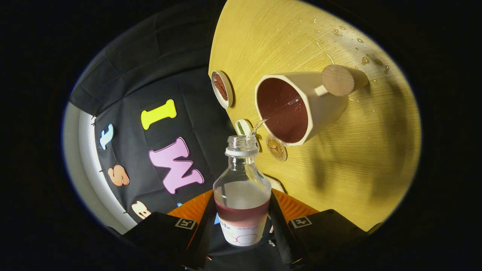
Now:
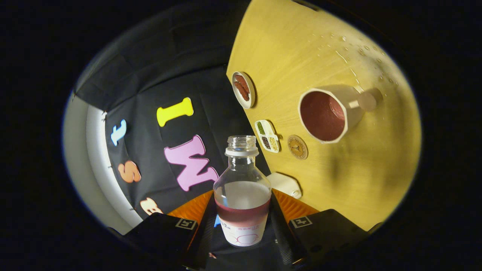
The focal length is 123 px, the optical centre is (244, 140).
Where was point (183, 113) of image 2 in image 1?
[167, 116]
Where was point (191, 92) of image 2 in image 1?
[173, 94]
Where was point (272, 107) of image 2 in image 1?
[249, 105]
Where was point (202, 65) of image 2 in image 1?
[185, 66]
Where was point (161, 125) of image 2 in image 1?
[145, 128]
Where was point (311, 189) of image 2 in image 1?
[296, 192]
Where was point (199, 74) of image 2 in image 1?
[182, 75]
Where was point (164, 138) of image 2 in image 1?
[148, 141]
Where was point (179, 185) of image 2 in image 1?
[165, 188]
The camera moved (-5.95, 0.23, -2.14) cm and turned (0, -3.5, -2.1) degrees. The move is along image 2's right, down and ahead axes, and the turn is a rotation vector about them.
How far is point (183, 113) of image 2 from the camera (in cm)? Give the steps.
Same point in image 1: (167, 116)
Lens distortion: too large to triangulate
Depth by eye ≈ 74.0 cm
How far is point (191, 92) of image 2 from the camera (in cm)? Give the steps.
Same point in image 1: (173, 94)
Lens distortion: too large to triangulate
Depth by eye ≈ 76.8 cm
